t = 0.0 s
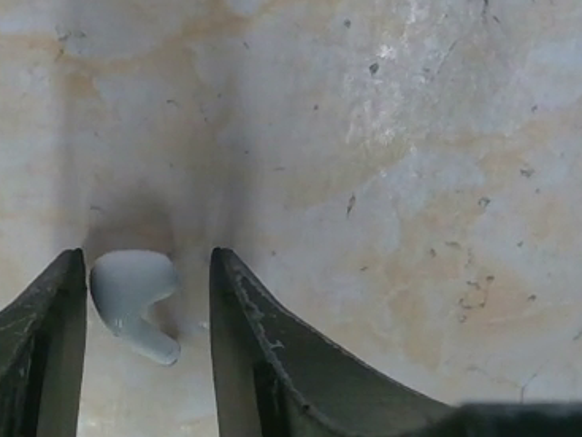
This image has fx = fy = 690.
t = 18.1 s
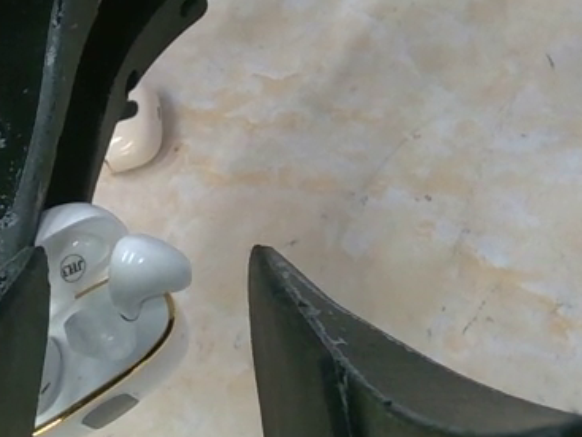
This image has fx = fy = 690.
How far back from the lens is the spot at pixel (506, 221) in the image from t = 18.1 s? 0.312 m
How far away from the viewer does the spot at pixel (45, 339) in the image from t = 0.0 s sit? 0.091 m
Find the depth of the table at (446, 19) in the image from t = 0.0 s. 0.135 m
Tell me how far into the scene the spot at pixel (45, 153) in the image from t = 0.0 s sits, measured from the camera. 0.137 m
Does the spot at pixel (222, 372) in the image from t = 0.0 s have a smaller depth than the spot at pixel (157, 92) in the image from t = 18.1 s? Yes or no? Yes
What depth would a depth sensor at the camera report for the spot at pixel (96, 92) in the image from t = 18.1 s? 0.181 m
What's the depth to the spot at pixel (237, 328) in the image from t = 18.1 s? 0.326 m
